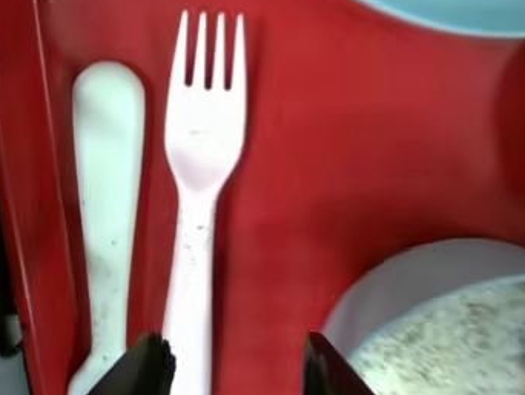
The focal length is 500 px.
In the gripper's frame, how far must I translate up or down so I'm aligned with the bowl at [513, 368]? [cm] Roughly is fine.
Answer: Shift 7 centimetres down.
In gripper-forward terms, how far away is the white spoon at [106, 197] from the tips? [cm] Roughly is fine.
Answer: Roughly 7 centimetres ahead of the tips.
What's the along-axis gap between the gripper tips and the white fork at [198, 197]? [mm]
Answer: It's 75 millimetres.
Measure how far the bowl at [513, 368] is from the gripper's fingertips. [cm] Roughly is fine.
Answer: That's about 14 centimetres.
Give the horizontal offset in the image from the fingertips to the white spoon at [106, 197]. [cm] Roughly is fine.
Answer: 4 centimetres to the left, roughly.
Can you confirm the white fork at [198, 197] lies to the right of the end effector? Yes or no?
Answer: no
